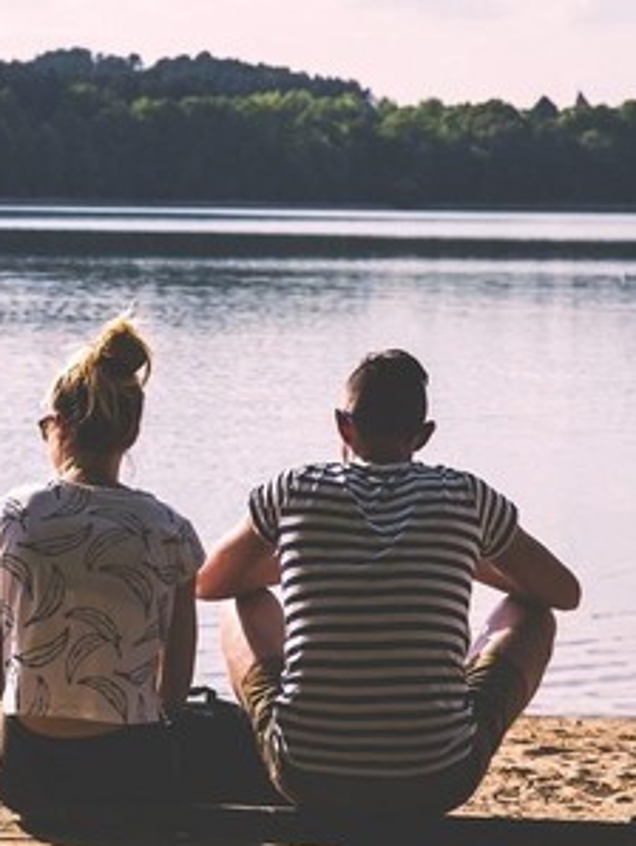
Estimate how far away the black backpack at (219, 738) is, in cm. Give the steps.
Edge pixels: (193, 687), (242, 804)
Real size ~ 28.2 cm
Size in pixels = sqrt((242 - 193)**2 + (804 - 687)**2) = 127 px
Focal length ~ 2590 px
Distance = focal length * real size / size in pixels = 2590 * 28.2 / 127 = 575.1 cm
